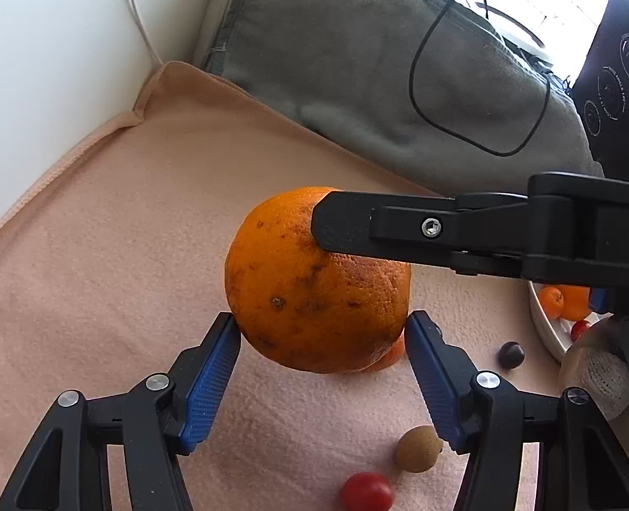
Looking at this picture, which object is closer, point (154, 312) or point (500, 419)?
point (500, 419)

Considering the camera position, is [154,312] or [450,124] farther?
[450,124]

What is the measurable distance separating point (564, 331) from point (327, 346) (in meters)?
0.36

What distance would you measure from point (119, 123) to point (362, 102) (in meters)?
0.23

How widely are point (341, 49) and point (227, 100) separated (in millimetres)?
120

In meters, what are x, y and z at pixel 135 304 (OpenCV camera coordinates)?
(-0.094, 0.027, 0.153)

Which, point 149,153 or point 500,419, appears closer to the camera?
point 500,419

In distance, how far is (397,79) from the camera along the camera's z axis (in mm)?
267

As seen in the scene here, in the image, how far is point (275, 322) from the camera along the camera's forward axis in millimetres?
102

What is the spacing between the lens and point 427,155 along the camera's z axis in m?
0.31

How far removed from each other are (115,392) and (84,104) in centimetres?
18.7

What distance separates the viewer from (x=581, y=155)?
0.886 feet

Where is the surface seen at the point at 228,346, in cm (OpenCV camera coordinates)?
(-2.9, 3.1, 10.5)

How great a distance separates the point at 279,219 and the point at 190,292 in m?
0.09

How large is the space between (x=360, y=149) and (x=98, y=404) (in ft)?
1.02

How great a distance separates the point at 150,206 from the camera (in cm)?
19.5

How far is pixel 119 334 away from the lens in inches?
5.44

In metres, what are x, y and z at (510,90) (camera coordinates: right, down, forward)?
(0.195, -0.161, 0.251)

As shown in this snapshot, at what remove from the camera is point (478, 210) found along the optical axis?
0.07 meters

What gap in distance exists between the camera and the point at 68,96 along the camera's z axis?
145 mm

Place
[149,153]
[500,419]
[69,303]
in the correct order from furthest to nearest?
1. [149,153]
2. [69,303]
3. [500,419]

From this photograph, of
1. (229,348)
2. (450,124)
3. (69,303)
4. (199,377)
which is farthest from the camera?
(450,124)

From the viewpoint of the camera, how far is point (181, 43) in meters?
0.25
